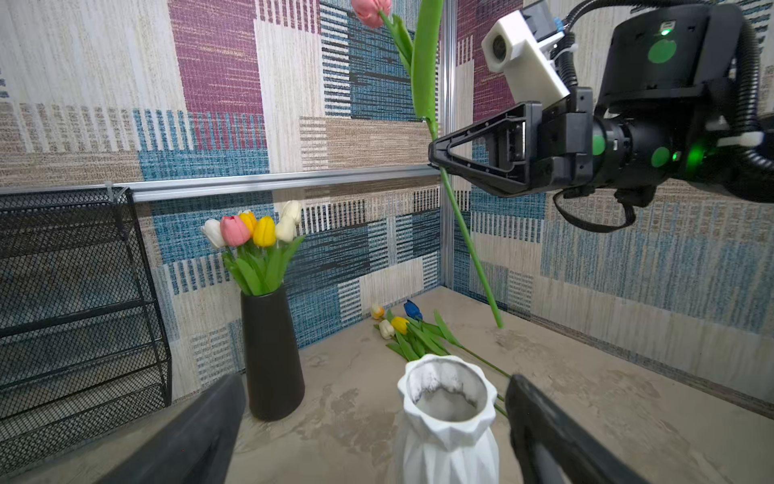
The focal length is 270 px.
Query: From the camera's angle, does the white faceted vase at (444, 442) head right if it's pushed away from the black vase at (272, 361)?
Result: yes
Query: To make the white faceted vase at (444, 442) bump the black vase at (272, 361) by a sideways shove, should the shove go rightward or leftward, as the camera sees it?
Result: leftward
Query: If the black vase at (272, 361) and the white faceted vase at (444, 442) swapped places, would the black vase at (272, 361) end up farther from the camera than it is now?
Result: no
